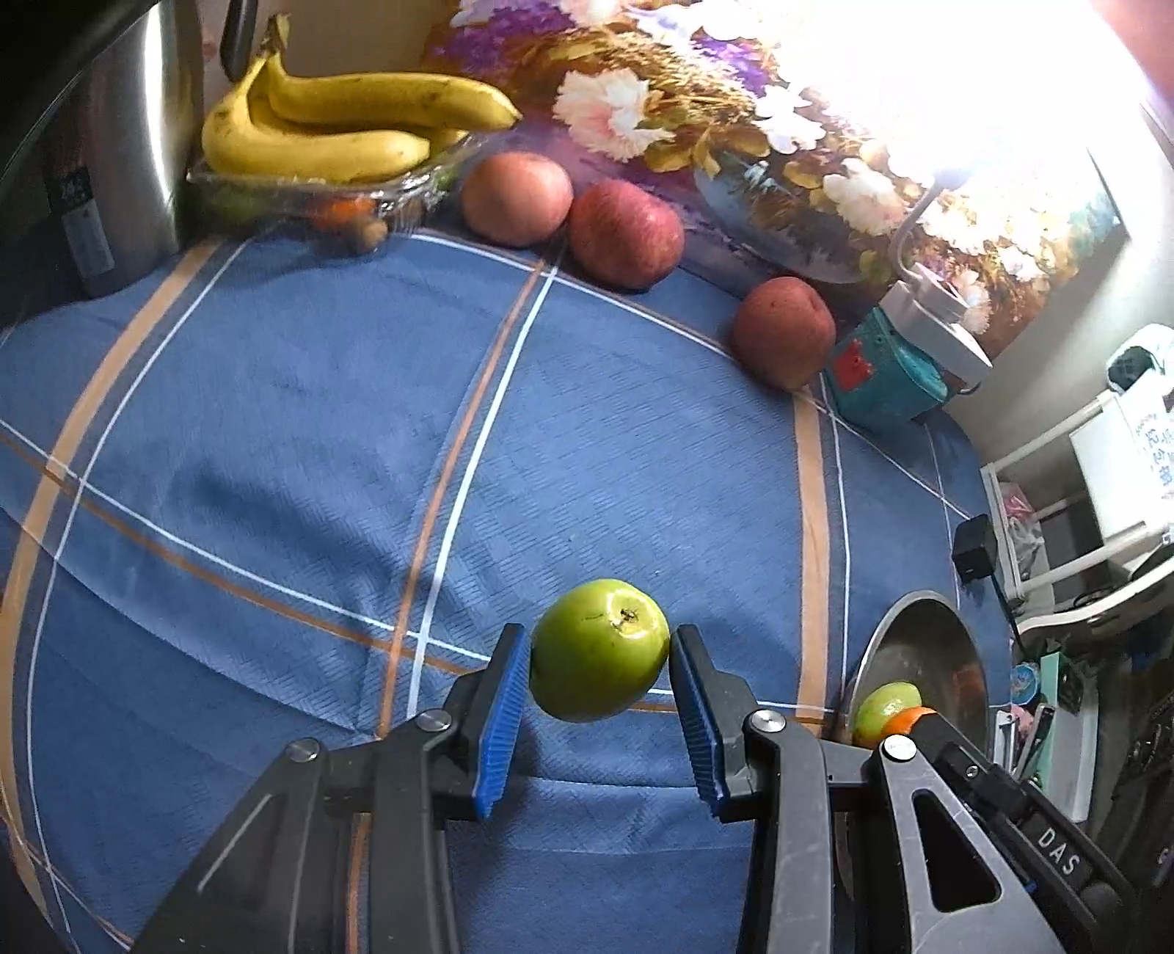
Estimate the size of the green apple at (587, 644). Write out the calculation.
Physical size ≈ 3.5 cm
Edge pixels: (550, 607), (640, 697)
Size in the image = √((640 - 550)² + (697 - 607)²) = 127 px
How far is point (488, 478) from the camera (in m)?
0.196
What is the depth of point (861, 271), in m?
0.290
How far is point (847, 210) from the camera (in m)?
0.250
